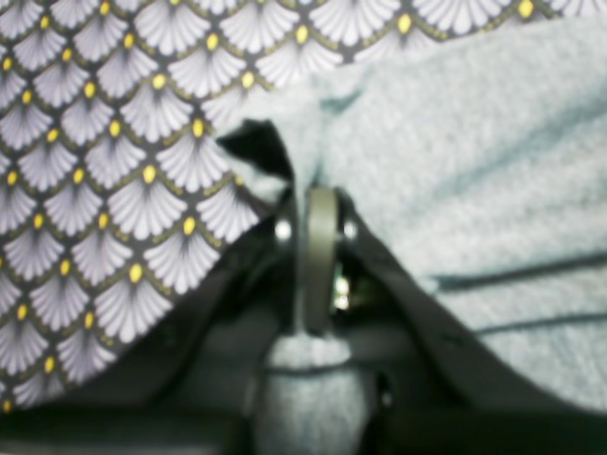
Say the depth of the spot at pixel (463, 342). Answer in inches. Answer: 2.5 in
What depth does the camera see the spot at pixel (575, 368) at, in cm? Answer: 9.7 cm
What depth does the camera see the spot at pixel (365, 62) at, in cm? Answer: 12.2 cm
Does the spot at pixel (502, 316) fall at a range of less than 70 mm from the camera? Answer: no
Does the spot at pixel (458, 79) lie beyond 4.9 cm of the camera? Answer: yes
